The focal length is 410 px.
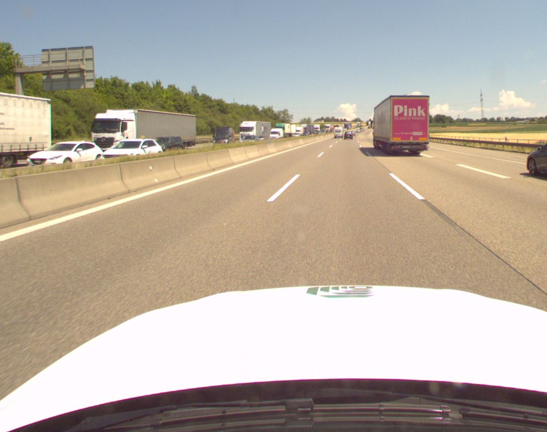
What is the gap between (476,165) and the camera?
1763 centimetres

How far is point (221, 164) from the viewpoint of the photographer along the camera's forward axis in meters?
20.1

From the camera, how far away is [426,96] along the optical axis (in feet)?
76.9

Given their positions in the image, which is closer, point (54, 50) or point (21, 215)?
point (21, 215)

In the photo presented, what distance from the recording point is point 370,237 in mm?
6012

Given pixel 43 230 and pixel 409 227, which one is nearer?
pixel 409 227

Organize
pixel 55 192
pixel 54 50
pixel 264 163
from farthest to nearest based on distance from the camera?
pixel 54 50, pixel 264 163, pixel 55 192

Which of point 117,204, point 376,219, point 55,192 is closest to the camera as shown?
point 376,219

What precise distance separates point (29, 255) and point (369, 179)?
978cm

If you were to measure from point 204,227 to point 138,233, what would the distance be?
1.01 metres

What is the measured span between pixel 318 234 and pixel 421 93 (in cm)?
2050

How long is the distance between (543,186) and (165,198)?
1028cm

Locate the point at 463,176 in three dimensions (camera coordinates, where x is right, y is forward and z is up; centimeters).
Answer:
(681, 1368, 133)

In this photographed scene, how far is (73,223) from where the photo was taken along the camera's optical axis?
26.6 feet

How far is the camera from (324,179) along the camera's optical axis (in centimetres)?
1388

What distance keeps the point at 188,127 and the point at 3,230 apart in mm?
41629

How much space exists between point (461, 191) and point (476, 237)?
4868mm

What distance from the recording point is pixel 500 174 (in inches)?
542

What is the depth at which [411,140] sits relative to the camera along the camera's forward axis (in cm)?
2407

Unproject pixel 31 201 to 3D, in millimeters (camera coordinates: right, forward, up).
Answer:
(-4571, 8758, 366)

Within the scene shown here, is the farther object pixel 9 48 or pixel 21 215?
pixel 9 48

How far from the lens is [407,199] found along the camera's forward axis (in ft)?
30.4

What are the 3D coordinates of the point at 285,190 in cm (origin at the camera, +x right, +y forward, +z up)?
(41, 1148, 73)
